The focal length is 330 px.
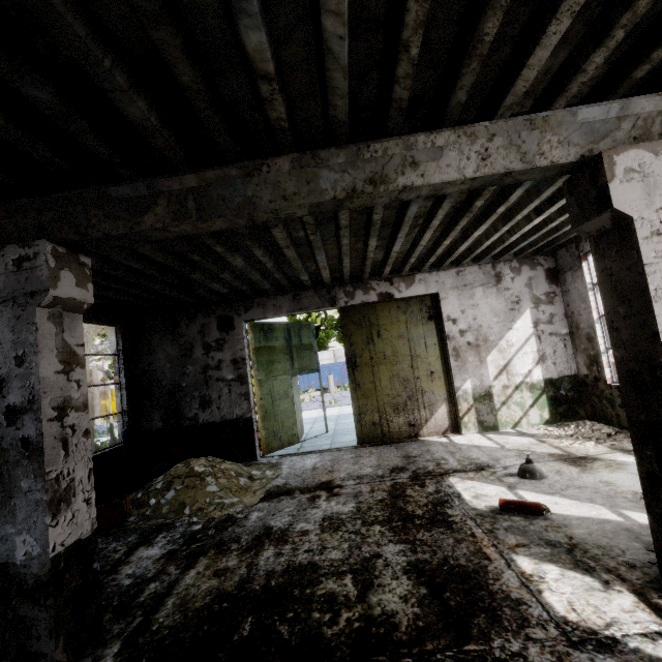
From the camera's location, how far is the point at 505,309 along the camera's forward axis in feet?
29.5

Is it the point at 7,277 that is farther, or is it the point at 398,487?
the point at 398,487

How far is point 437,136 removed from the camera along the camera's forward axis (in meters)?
2.99

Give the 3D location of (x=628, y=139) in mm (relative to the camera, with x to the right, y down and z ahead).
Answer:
(2715, -1752, 3021)

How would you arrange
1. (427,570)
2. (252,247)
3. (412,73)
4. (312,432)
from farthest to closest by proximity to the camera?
(312,432) > (252,247) > (427,570) > (412,73)

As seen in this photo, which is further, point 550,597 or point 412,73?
point 550,597

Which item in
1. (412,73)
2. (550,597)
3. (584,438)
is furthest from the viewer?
(584,438)

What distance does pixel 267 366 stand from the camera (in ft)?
32.7

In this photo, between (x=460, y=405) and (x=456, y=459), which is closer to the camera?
(x=456, y=459)

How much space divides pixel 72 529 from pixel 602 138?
243 inches

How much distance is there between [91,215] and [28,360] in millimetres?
1488

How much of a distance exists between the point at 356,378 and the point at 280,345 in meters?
2.69

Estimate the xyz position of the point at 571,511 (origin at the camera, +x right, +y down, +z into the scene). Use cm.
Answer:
(321, 241, 442)

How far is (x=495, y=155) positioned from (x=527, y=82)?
22.0 inches

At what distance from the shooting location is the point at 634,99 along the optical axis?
2.89 metres

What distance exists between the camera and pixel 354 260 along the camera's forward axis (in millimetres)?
7738

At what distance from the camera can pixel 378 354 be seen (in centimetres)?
937

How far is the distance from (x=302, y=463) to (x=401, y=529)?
4.05 m

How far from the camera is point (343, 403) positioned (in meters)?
19.0

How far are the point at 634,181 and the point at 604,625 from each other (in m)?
3.72

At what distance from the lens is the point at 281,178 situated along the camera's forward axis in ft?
10.3

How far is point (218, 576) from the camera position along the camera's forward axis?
4047 millimetres

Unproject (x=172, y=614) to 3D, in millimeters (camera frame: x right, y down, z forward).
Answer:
(-1674, 2994, 3490)
